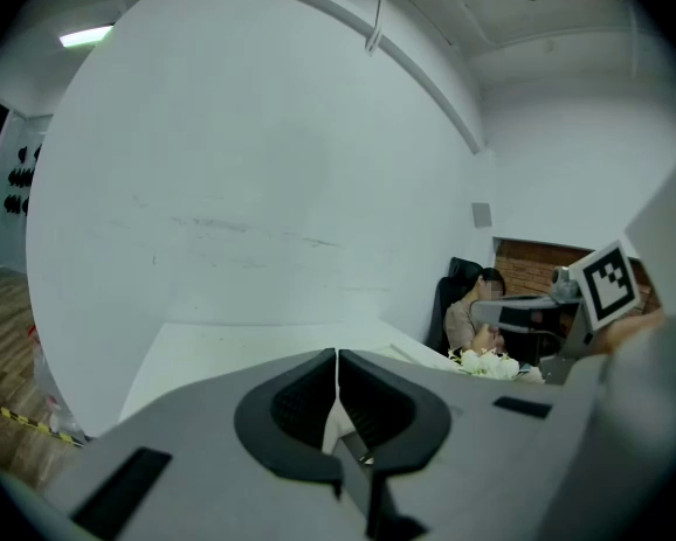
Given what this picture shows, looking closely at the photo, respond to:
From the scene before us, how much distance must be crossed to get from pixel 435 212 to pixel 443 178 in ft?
0.815

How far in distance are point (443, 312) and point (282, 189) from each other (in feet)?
3.810

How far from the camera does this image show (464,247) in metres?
1.235

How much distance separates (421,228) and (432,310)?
22.86 inches

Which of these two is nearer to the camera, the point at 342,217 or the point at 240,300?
the point at 240,300

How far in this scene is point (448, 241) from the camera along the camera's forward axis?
1055mm

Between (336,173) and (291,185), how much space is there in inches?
6.54

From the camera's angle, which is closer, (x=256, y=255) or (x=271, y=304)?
(x=256, y=255)

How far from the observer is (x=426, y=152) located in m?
0.787

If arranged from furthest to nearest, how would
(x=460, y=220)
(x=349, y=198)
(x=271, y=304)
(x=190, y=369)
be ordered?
(x=460, y=220) → (x=349, y=198) → (x=271, y=304) → (x=190, y=369)

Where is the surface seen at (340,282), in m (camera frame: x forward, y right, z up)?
(0.654, 0.011, -0.044)

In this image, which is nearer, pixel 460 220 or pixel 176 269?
pixel 176 269

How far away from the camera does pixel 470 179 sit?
1.156 metres

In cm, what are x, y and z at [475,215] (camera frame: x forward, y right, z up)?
(123.7, 116.6, 45.7)

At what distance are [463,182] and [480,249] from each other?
1.934 feet

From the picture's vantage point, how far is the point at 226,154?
1.237 ft

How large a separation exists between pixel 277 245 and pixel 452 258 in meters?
1.167

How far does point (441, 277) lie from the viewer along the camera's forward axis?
42.71 inches

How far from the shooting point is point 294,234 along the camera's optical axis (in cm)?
52.7

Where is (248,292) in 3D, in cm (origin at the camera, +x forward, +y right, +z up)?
(49.0, -26.4, -6.7)

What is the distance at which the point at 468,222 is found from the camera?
120.8cm

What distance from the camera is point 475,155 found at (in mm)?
1171

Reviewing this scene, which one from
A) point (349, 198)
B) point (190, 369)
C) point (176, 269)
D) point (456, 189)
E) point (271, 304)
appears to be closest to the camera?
point (190, 369)
